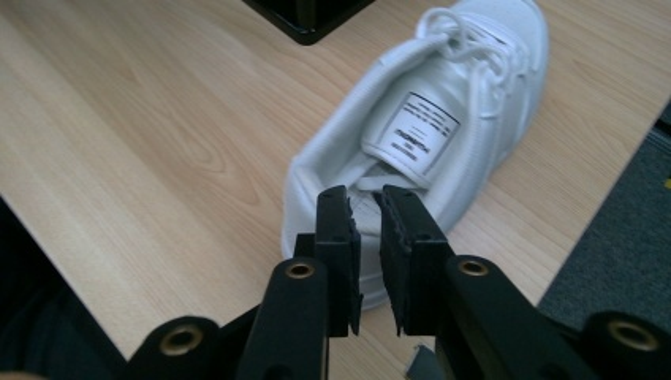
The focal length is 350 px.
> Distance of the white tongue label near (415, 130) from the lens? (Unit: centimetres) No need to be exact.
~17cm.
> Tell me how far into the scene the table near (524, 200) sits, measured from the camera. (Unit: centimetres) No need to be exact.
~25cm.
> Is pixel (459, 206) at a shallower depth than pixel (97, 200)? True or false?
True.
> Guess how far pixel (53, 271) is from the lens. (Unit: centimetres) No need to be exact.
~30cm.
